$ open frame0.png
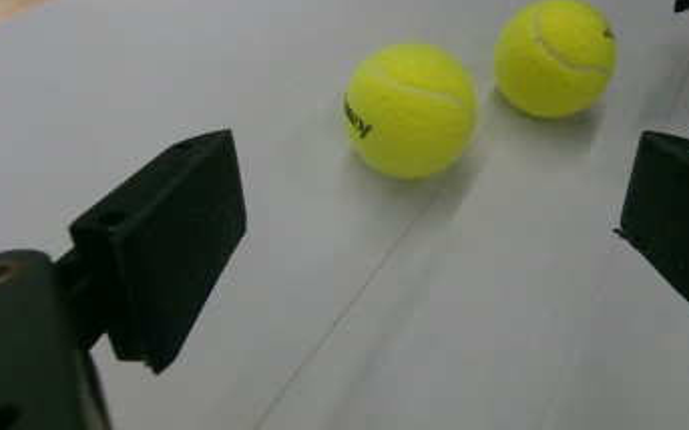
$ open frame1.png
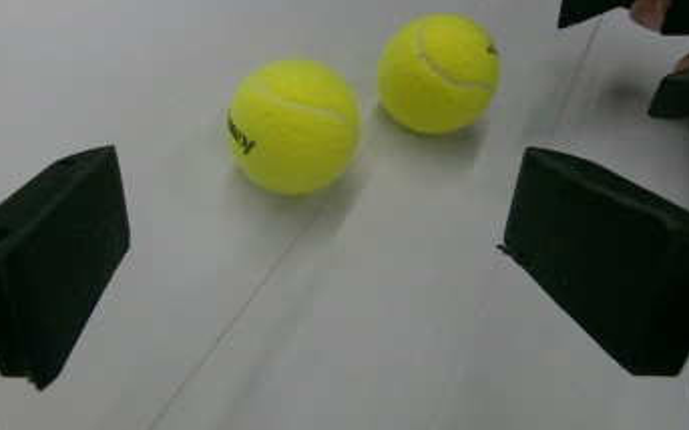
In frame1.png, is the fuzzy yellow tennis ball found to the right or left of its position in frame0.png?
left

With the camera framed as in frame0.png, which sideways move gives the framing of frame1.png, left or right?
right

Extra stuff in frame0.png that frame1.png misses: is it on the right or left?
left

